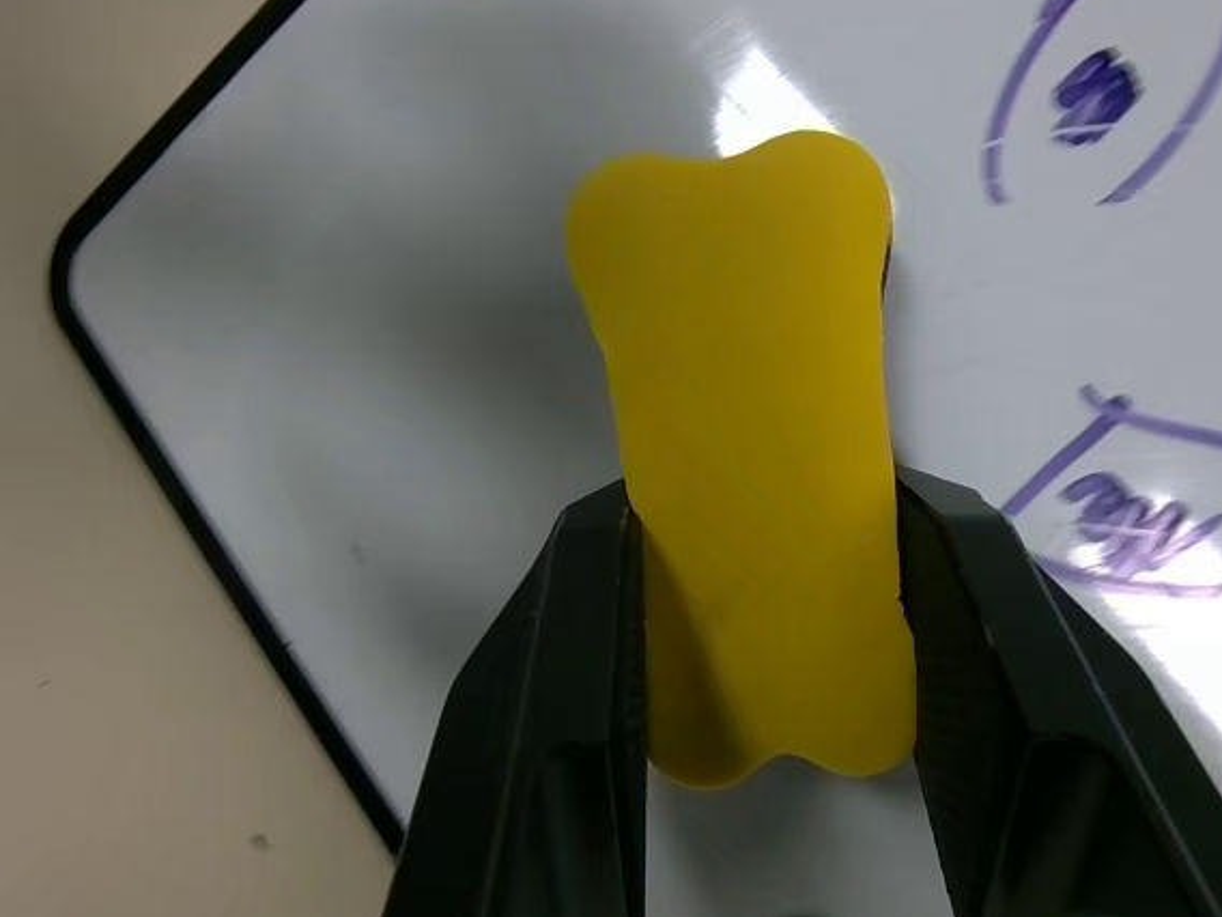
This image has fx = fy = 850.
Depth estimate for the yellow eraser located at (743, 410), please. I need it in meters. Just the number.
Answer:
0.084
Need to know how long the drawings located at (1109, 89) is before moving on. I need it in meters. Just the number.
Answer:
0.012
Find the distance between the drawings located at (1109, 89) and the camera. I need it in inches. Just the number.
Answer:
3.9
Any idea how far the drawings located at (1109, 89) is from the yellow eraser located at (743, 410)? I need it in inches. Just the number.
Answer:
2.4
